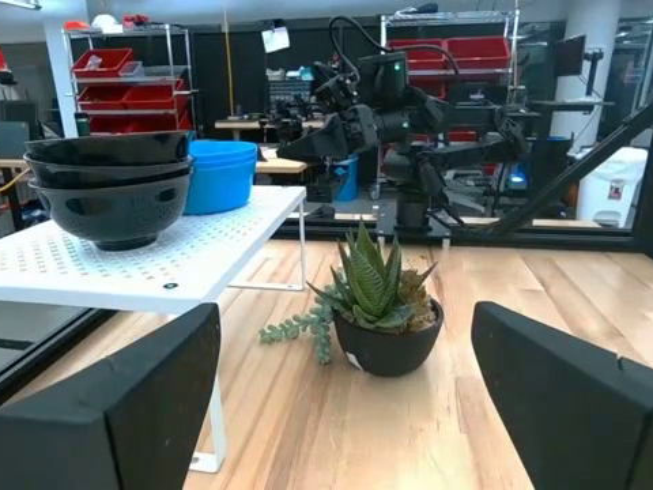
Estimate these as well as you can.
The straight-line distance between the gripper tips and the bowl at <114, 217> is 24.7 cm.
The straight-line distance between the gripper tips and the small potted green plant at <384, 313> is 27.7 cm.
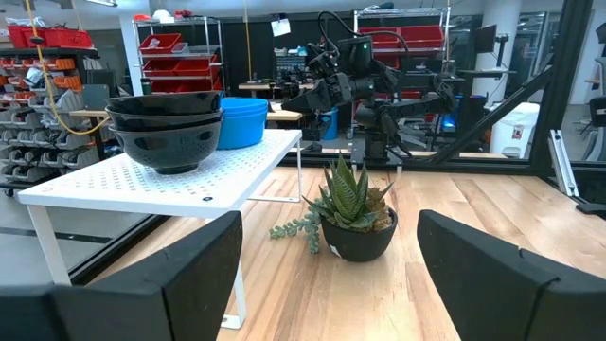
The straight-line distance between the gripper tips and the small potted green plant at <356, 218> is 27.6 cm.
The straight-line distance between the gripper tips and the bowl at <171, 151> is 24.7 cm.
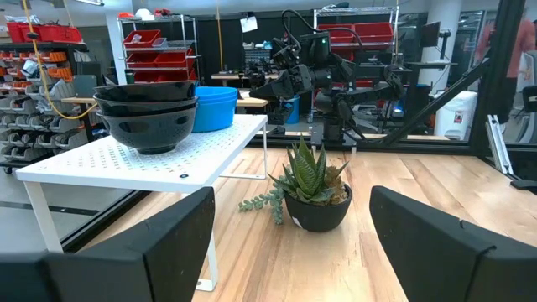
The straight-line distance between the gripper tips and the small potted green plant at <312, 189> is 26.9 cm.
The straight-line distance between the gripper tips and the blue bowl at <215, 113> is 36.0 cm.
